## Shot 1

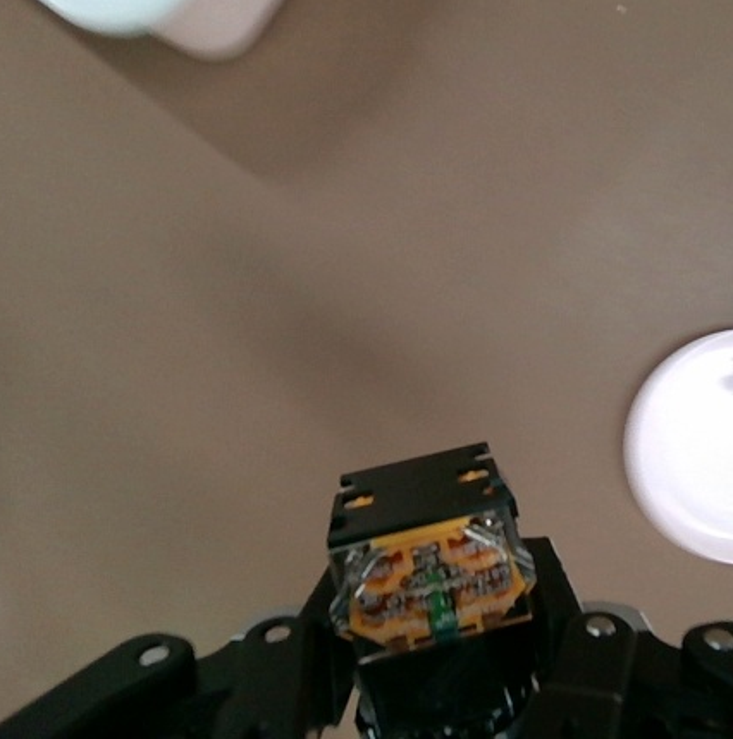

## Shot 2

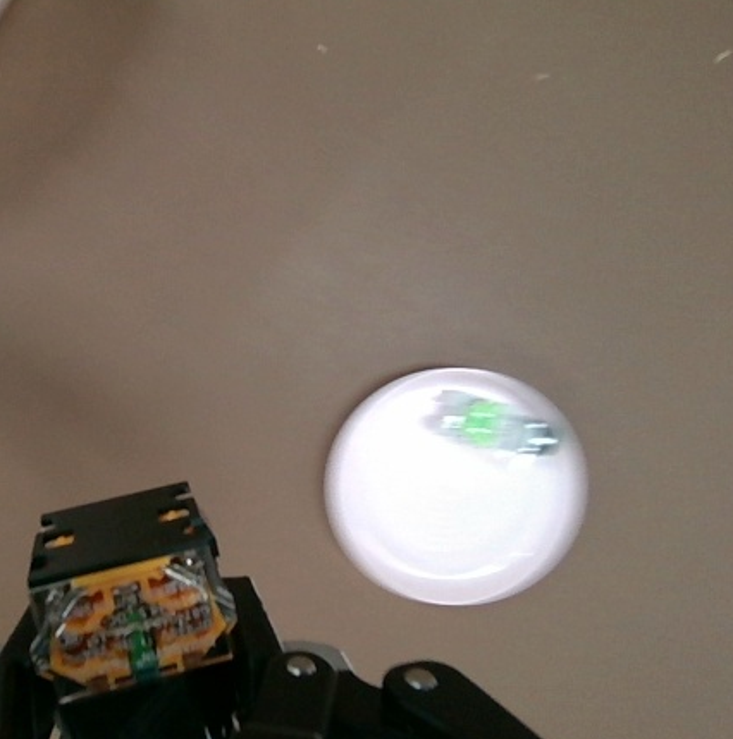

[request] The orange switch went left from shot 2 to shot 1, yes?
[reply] No
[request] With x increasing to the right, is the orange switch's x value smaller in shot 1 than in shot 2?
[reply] No
